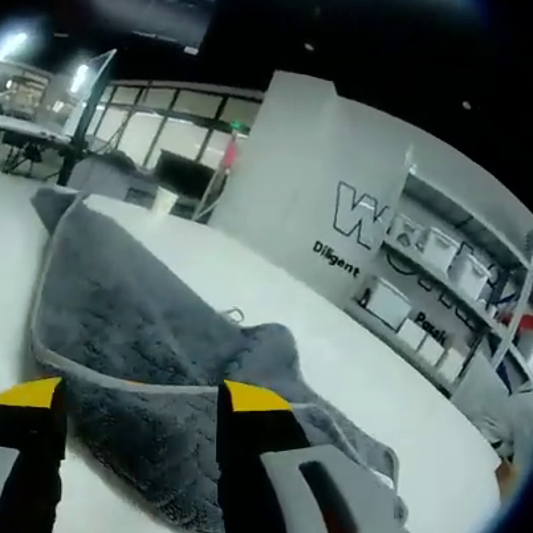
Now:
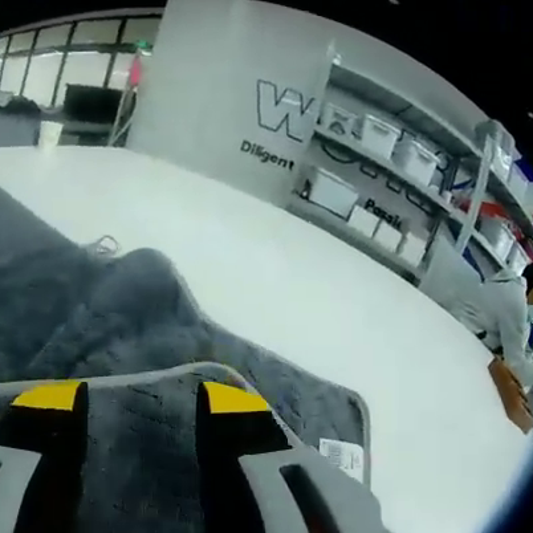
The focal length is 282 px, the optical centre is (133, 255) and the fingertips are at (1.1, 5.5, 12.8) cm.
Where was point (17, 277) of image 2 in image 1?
[181, 321]
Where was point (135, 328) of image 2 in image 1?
[268, 376]
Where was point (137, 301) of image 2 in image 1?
[272, 359]
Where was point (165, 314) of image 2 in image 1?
[282, 372]
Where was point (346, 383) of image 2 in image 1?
[382, 445]
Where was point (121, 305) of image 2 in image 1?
[263, 358]
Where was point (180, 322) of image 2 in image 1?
[290, 379]
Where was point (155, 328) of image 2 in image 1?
[278, 379]
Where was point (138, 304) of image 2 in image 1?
[272, 361]
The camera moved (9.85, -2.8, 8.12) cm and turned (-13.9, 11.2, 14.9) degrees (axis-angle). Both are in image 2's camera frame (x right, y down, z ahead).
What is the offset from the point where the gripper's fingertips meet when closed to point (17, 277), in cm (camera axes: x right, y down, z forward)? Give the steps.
In image 1: (181, 321)
Lens distortion: too large to triangulate
Estimated depth ≈ 22.4 cm
Right of the camera ≈ -9.8 cm
Down from the camera ≈ 1.9 cm
Offset = (right, down, depth) − fingertips = (-9.8, 1.9, 22.4) − (1.1, 5.5, 12.8) = (-10.9, -3.6, 9.6) cm
Between the fingers? no
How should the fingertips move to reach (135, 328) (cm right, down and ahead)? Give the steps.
In image 1: (268, 376)
Lens distortion: too large to triangulate
Estimated depth ≈ 19.5 cm
Right of the camera = (x − centre x) × depth ÷ focal length = (135 − 133) × 19.5 ÷ 282 = 0.1 cm
Down from the camera = (y − centre y) × depth ÷ focal length = (328 − 255) × 19.5 ÷ 282 = 5.0 cm
Offset = (right, down, depth) − fingertips = (0.1, 5.0, 19.5) − (1.1, 5.5, 12.8) = (-1.0, -0.5, 6.7) cm
Between the fingers? no
